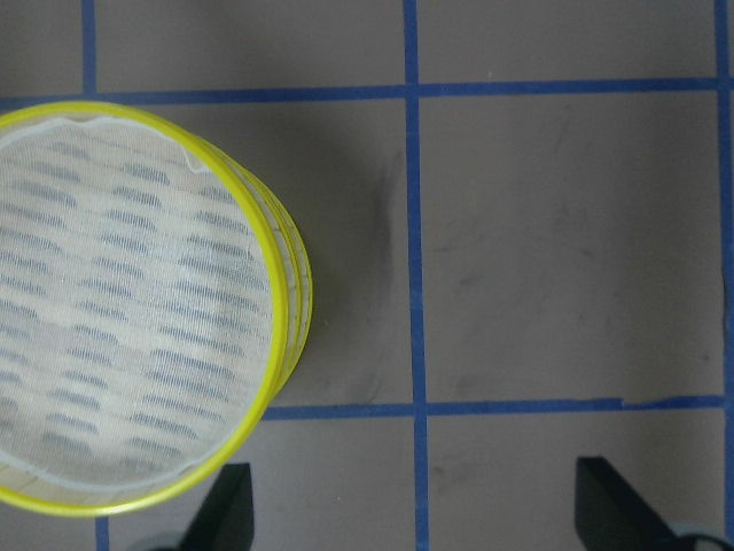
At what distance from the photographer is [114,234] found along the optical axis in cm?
31.4

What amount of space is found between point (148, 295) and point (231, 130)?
148 mm

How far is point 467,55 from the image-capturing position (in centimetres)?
39.6

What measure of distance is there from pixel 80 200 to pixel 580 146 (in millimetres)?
344

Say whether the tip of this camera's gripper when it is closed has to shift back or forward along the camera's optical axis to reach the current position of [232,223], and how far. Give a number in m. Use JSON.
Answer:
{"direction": "forward", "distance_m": 0.153}

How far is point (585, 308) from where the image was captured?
40.2cm

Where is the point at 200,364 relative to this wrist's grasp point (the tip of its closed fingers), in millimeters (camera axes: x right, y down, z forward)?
(-113, -6, 153)

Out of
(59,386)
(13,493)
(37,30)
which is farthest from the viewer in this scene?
(37,30)

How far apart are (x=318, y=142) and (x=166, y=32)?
139 millimetres

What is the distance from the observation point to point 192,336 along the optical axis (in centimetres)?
31.3

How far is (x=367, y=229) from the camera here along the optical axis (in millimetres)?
400

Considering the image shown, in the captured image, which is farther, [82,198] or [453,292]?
[453,292]

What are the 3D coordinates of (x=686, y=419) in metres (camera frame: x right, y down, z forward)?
(0.240, 0.113, 0.406)

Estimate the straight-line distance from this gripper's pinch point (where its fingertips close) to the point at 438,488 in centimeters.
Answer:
27.1

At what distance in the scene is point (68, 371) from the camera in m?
0.313

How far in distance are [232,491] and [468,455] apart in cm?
31.1

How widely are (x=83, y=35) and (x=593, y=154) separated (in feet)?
1.288

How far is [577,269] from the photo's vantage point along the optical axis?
40.1 cm

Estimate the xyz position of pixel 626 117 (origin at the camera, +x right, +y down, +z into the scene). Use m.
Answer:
(0.190, -0.116, 0.398)

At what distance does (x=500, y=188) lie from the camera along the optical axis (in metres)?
0.399

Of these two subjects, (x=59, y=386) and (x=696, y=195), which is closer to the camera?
(x=59, y=386)

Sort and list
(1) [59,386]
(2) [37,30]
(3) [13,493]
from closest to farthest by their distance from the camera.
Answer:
(3) [13,493] → (1) [59,386] → (2) [37,30]

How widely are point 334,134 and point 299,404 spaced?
0.206 m

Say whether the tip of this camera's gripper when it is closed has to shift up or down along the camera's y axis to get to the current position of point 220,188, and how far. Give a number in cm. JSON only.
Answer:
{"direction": "up", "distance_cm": 10.9}

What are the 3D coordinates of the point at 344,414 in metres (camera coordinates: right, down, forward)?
(-0.022, 0.109, 0.404)

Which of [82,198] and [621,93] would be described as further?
[621,93]

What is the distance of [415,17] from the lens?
39.5 centimetres
